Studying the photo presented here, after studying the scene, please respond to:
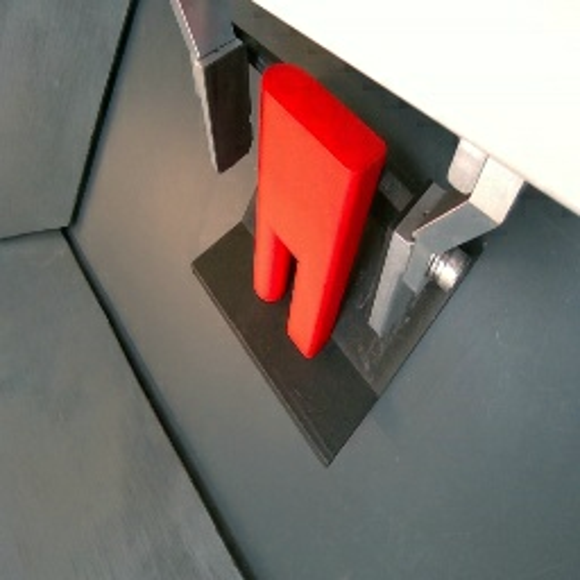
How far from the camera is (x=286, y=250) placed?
0.609 ft

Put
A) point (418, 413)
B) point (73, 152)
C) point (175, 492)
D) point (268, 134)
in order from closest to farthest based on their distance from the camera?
point (268, 134) < point (418, 413) < point (175, 492) < point (73, 152)

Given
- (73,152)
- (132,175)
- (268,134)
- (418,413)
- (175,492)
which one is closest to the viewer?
(268,134)

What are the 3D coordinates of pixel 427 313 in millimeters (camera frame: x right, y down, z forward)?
(72, 9, 176)

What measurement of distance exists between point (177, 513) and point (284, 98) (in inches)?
9.41

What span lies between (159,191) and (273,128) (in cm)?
17.6

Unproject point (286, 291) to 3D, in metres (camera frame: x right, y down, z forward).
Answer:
(0.002, 0.001, 0.214)

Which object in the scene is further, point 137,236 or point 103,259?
point 103,259

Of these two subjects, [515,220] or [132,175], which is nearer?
[515,220]

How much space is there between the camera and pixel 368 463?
0.21 meters

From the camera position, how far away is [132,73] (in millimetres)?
290

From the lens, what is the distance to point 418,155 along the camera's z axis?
18.0 centimetres

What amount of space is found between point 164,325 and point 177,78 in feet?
0.48

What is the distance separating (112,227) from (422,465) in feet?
0.95

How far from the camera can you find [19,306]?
12.94 inches

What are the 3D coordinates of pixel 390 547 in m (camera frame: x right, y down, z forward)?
(0.062, 0.111, 0.202)

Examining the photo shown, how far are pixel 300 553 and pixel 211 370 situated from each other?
0.11 metres

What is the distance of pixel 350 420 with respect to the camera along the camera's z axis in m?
0.19

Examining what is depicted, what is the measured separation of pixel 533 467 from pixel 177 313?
9.39 inches

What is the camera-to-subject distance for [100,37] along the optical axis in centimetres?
28.4

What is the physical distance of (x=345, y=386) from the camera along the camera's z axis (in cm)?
19.4

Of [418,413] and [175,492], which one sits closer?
[418,413]

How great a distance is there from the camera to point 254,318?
8.13 inches
